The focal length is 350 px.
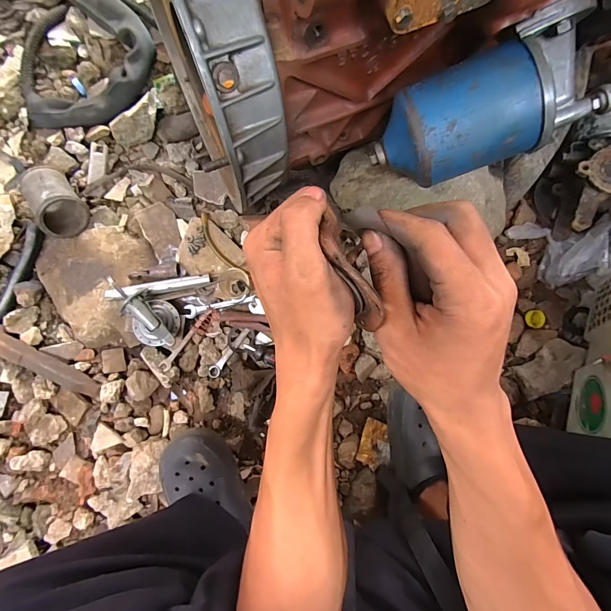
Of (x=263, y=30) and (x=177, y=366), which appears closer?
(x=263, y=30)

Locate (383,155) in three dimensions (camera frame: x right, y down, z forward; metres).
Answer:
(0.088, -0.172, 0.395)

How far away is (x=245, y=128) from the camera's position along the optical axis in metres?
0.33

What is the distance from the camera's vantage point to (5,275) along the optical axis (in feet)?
1.93

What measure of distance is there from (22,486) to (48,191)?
47.7 centimetres

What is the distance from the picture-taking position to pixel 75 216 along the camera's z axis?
0.60 meters

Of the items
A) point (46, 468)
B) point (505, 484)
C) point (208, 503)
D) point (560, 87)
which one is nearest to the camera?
point (505, 484)

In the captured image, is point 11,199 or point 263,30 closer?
point 263,30

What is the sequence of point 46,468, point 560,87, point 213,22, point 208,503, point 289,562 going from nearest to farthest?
point 289,562
point 213,22
point 560,87
point 208,503
point 46,468

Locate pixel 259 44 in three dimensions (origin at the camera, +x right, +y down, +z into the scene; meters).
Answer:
(-0.041, -0.227, 0.293)

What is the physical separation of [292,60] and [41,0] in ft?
2.13

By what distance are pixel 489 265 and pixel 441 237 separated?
0.103 ft

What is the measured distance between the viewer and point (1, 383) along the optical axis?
0.57 m

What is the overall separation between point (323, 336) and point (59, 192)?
23.24 inches

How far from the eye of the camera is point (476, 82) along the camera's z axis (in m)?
0.33

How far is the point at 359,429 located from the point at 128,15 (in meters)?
0.83

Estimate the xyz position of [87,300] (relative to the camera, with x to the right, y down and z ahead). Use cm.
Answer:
(-38.3, -0.9, 59.3)

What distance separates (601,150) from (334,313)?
24.11 inches

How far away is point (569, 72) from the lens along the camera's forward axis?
0.34m

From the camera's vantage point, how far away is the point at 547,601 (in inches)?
8.79

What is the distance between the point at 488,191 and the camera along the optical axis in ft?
1.49

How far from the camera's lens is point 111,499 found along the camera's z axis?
0.56 m

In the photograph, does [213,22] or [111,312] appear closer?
[213,22]
